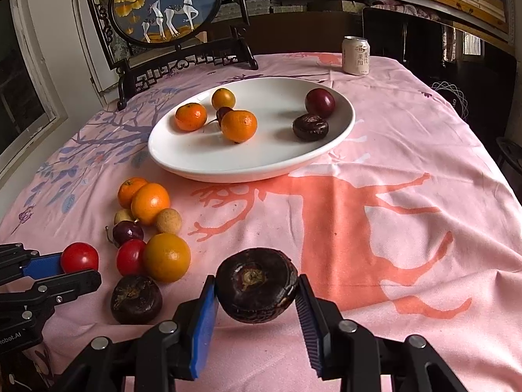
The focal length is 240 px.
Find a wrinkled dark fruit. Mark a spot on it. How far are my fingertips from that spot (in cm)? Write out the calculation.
Where the fingertips would meet: at (260, 286), depth ≈ 12.9 cm
Wrinkled dark fruit: at (256, 282), depth ≈ 10.7 cm
Forward = object depth - fingertip depth = 10.7 - 12.9 = -2.2 cm
Right of the fingertips ≈ -0.2 cm
Down from the fingertips ≈ -0.8 cm
Distance = √(forward² + right² + down²) = √((-2.2)² + (-0.2)² + (-0.8)²) = 2.3 cm
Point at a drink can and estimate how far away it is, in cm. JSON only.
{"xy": [355, 48], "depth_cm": 38.2}
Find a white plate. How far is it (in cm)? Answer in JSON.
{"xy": [200, 155], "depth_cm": 26.4}
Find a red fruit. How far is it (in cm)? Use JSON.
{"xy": [79, 255], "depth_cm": 13.7}
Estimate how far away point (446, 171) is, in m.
0.20
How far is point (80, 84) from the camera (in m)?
0.99
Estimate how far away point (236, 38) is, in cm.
50.8
